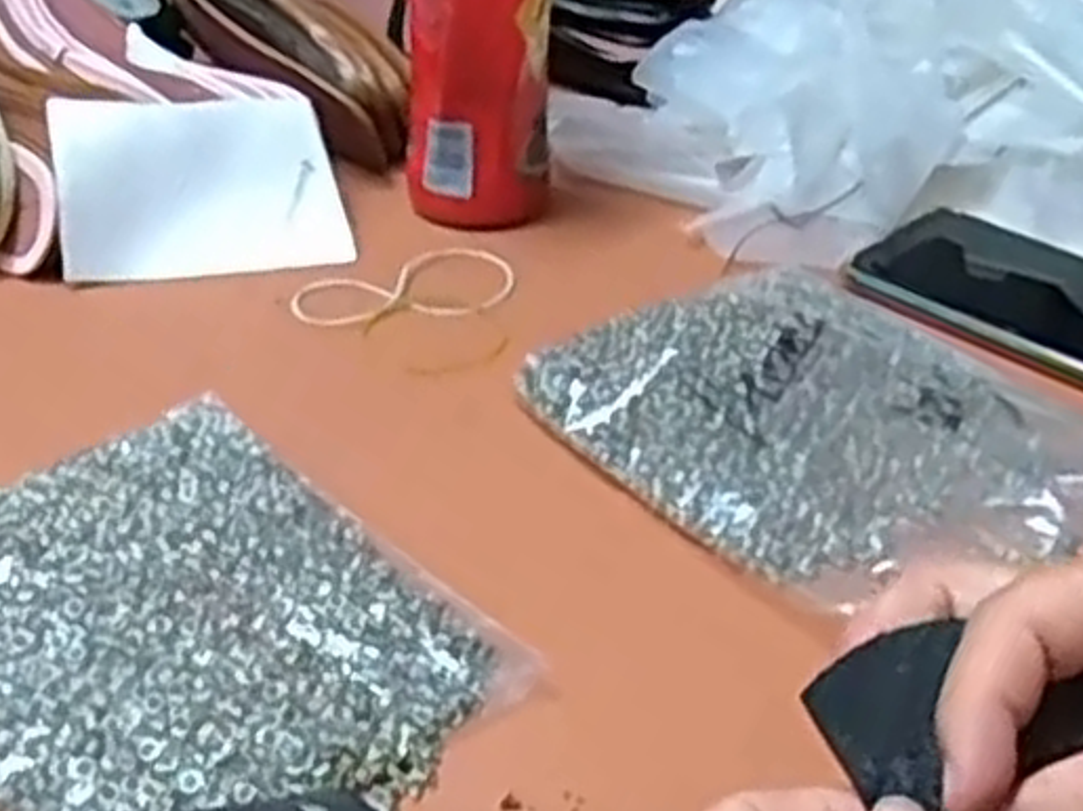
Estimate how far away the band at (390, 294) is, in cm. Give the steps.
Edges: (289, 302), (517, 276)
Real size ≈ 9.7 cm
Apparent size = √((517 - 289)² + (302 - 276)²) = 229 px
Focal length ≈ 1400 px
Distance = focal length × real size / apparent size = 1400 × 9.7 / 229 = 59.3 cm
